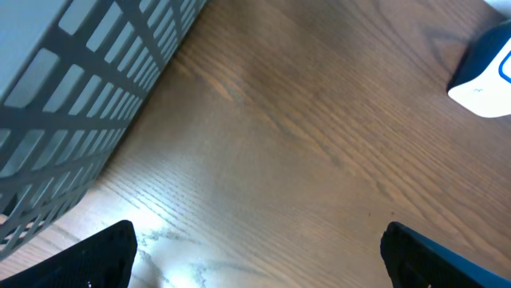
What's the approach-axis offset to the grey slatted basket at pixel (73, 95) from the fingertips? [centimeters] 6.8 cm.
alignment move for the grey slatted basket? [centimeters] Left 10.1 cm, then up 3.4 cm.
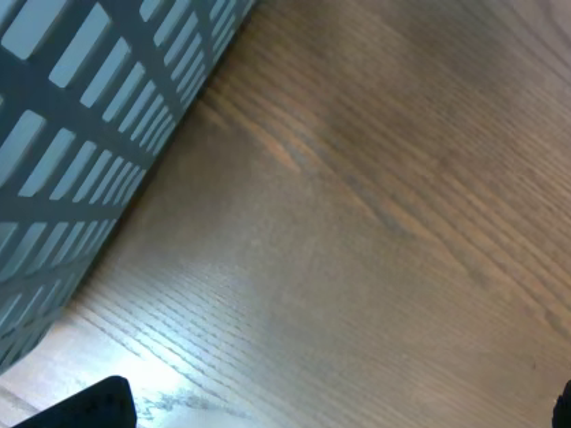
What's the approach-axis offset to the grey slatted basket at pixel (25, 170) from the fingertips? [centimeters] 6.8 cm.
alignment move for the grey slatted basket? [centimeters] Left 10.2 cm, then up 3.2 cm.
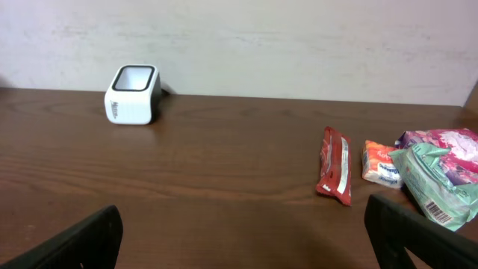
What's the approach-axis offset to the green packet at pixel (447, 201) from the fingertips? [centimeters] 14.5 cm.
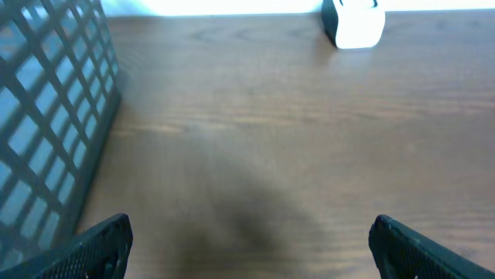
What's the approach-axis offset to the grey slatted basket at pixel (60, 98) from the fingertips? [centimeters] 13.4 cm.
